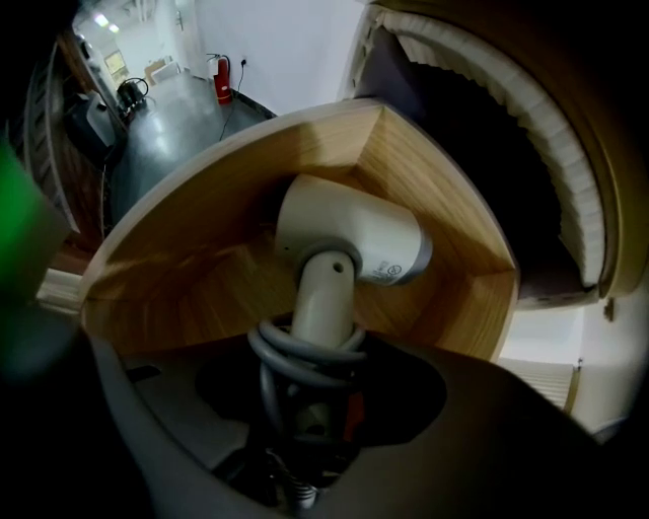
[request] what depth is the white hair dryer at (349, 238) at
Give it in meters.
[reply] approximately 0.109 meters
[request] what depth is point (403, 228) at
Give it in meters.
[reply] approximately 0.112 meters
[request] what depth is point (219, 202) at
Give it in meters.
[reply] approximately 0.087 meters
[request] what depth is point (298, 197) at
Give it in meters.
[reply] approximately 0.107 meters
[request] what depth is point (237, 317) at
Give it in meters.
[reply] approximately 0.134 meters
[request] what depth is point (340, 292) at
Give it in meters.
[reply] approximately 0.100 meters
